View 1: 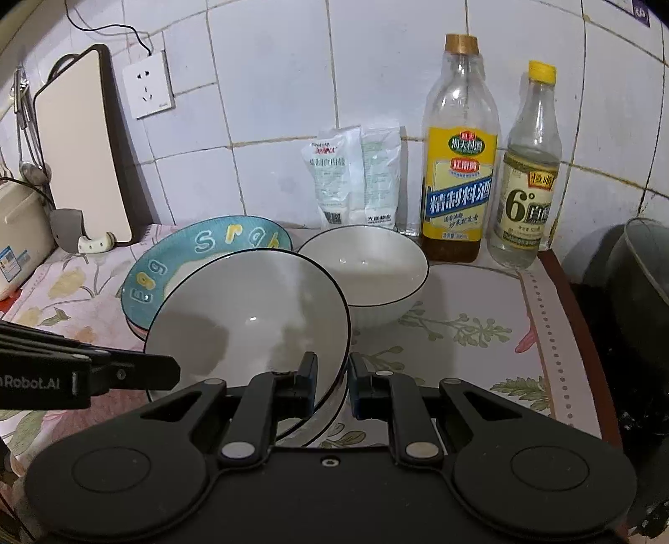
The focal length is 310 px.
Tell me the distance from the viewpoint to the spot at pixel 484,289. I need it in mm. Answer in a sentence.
The spot at pixel 484,289 is at a depth of 317 millimetres.
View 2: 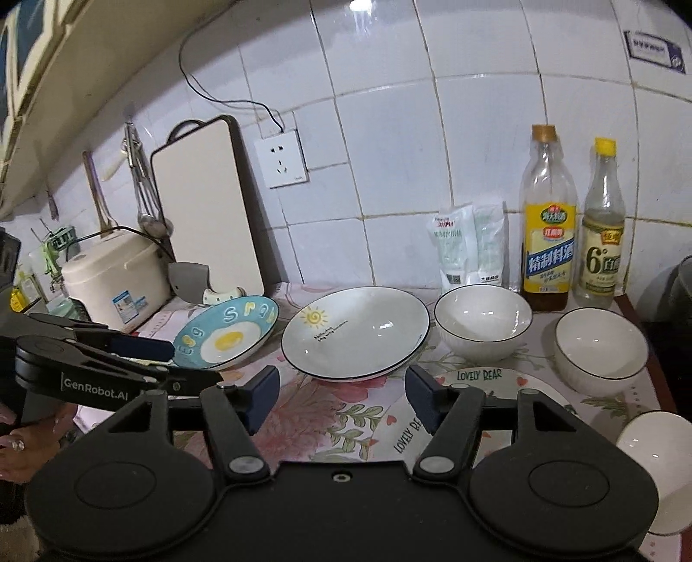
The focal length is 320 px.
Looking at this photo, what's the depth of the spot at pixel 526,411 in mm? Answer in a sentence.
As far as I can tell, the spot at pixel 526,411 is 73 millimetres from the camera.
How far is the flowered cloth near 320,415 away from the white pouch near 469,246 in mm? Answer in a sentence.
The distance separating the flowered cloth near 320,415 and the white pouch near 469,246 is roughly 307 millimetres.
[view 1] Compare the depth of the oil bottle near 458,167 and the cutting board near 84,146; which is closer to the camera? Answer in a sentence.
Between the oil bottle near 458,167 and the cutting board near 84,146, the one that comes first in depth is the oil bottle.
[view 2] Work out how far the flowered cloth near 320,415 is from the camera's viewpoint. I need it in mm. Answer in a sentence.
The camera sees the flowered cloth near 320,415 at a depth of 354 millimetres.
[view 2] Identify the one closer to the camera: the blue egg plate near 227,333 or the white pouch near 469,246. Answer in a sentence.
Of the blue egg plate near 227,333 and the white pouch near 469,246, nearest the camera position is the white pouch.
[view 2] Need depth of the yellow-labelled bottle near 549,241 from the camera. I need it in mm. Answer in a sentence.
From where the picture was taken, the yellow-labelled bottle near 549,241 is about 357 millimetres away.
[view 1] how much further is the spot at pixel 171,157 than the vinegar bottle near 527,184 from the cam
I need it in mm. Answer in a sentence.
Along the optical axis, the spot at pixel 171,157 is offset behind the vinegar bottle near 527,184 by 140 millimetres.
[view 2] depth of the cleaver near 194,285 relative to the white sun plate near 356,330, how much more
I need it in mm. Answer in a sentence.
The additional distance from the camera to the cleaver near 194,285, beyond the white sun plate near 356,330, is 216 millimetres.
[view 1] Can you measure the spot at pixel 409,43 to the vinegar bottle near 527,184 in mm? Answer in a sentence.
The spot at pixel 409,43 and the vinegar bottle near 527,184 sit about 200 millimetres from each other.
